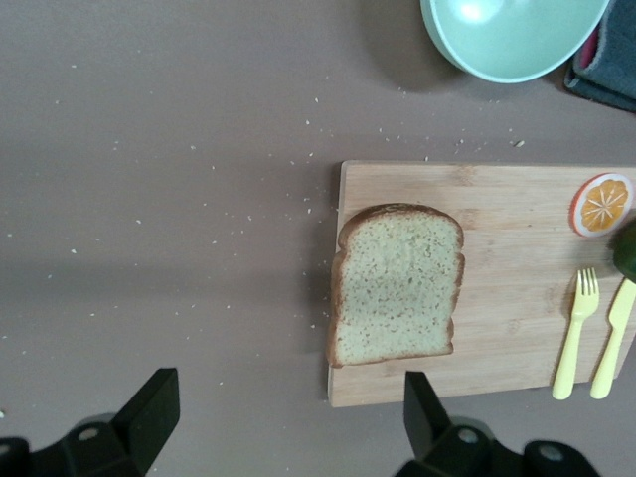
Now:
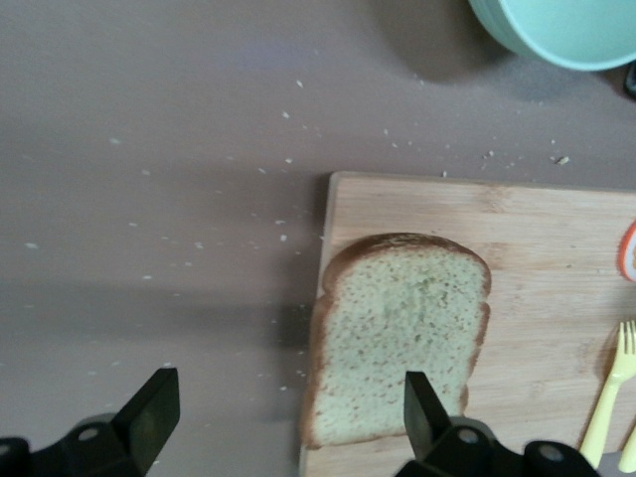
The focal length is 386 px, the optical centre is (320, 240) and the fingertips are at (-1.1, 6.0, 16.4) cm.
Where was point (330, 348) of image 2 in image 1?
[346, 288]
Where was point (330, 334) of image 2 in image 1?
[345, 277]
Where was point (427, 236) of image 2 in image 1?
[414, 204]
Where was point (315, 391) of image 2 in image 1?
[336, 321]
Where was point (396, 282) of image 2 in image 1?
[390, 238]
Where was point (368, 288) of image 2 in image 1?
[371, 243]
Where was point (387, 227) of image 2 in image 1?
[383, 199]
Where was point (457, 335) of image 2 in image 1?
[440, 278]
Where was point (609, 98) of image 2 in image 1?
[552, 94]
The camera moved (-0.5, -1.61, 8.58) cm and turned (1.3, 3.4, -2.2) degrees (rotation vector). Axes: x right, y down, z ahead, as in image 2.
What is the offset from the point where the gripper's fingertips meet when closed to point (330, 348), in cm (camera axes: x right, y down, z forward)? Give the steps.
In image 1: (346, 288)
Lens distortion: small
Without the rotation = (346, 288) rotated by (-1.3, -3.4, 2.2) degrees = (321, 297)
Parallax in y = 297 − 348 = -51 px
Pixels from centre = 297 − 240 = 57 px
Depth = (focal length × move down − pixels from centre × move ahead) / parallax = (386 × (-1.61) − 57 × 8.58) / (-51) = (-621.46 − 489.06) / (-51) = -1110.52 / (-51) = 21.8 cm
Right of the camera = (x − centre x) × depth / focal length = (330 − 320) × 21.8 / 386 = 0.6 cm
Down from the camera = (y − centre y) × depth / focal length = (348 − 240) × 21.8 / 386 = 6.1 cm
Offset = (right, down, depth) − fingertips = (0.6, 6.1, 21.8) − (-1.1, 6.0, 16.4) = (1.7, 0.1, 5.4) cm
Between the fingers? no
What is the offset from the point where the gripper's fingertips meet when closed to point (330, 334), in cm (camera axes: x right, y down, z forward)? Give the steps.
In image 1: (345, 277)
Lens distortion: small
Without the rotation = (345, 277) rotated by (-1.3, -3.4, 2.2) degrees = (320, 286)
Parallax in y = 286 − 334 = -48 px
Pixels from centre = 286 − 240 = 46 px
Depth = (focal length × move down − pixels from centre × move ahead) / parallax = (386 × (-1.61) − 46 × 8.58) / (-48) = (-621.46 − 394.68) / (-48) = -1016.14 / (-48) = 21.2 cm
Right of the camera = (x − centre x) × depth / focal length = (330 − 320) × 21.2 / 386 = 0.5 cm
Down from the camera = (y − centre y) × depth / focal length = (334 − 240) × 21.2 / 386 = 5.2 cm
Offset = (right, down, depth) − fingertips = (0.5, 5.2, 21.2) − (-1.1, 6.0, 16.4) = (1.6, -0.8, 4.8) cm
Between the fingers? no
